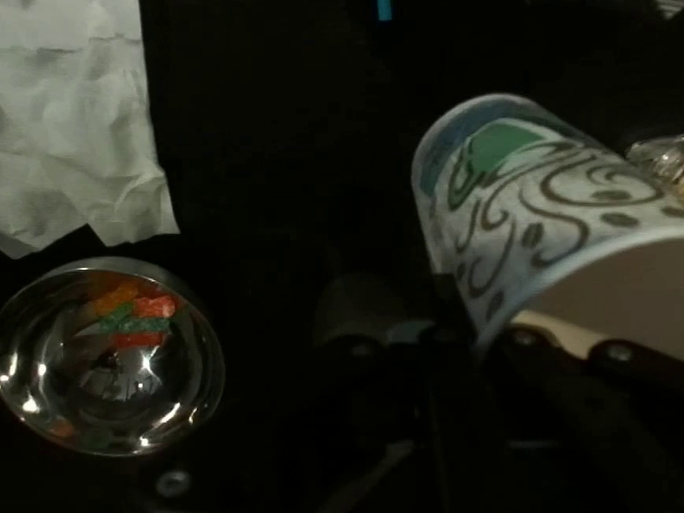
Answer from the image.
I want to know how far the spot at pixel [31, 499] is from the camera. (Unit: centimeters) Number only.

42.5

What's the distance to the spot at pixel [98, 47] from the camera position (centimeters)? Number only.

28.7

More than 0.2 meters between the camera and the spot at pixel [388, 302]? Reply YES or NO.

YES

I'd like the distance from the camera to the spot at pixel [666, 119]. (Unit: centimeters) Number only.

34.3

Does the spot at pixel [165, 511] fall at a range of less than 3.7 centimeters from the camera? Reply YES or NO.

NO

